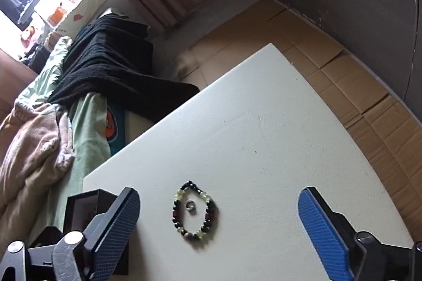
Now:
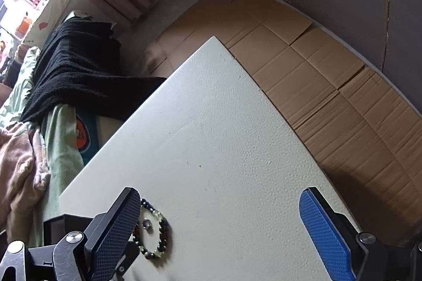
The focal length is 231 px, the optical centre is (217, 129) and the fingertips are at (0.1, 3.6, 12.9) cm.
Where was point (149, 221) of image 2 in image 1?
[193, 202]
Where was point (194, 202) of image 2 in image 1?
[246, 185]
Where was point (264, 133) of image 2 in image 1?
[322, 130]
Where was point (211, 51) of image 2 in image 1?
[269, 56]
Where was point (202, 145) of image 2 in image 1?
[259, 135]
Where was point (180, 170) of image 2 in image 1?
[233, 155]
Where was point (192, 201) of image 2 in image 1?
[244, 184]
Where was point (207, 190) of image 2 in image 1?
[261, 174]
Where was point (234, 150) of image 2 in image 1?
[291, 140]
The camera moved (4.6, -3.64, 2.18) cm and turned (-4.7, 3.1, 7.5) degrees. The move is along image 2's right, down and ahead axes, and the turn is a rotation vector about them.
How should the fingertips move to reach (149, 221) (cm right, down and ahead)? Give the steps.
Match in image 1: (193, 202)
Lens distortion: too large to triangulate
Depth ≈ 23.8 cm
Right of the camera ≈ -7.7 cm
Down from the camera ≈ 10.4 cm
Offset = (right, down, depth) − fingertips = (-7.7, 10.4, 23.8) − (0.1, 3.6, 12.9) = (-7.8, 6.8, 10.9) cm
If I closed now, would that point be between the fingertips? no
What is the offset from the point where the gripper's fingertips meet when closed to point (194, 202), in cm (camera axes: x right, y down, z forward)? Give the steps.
Match in image 1: (246, 185)
Lens distortion: small
With the camera's turn undone = (246, 185) rotated by (4.7, -3.1, -7.5) degrees = (239, 162)
Disparity in x = 239 − 194 = 45 px
Pixels from centre = 239 − 217 = 22 px
Depth = (focal length × move right − pixels from centre × move ahead) ÷ disparity = (231 × 4.6 − 22 × 2.18) ÷ 45 = (1062.6 − 47.96) ÷ 45 = 1014.64 ÷ 45 = 22.5 cm
Right of the camera ≈ -2.4 cm
Down from the camera ≈ 7.5 cm
Offset = (right, down, depth) − fingertips = (-2.4, 7.5, 22.5) − (0.1, 3.6, 12.9) = (-2.5, 3.9, 9.6) cm
If I closed now, would that point be between the fingertips? no
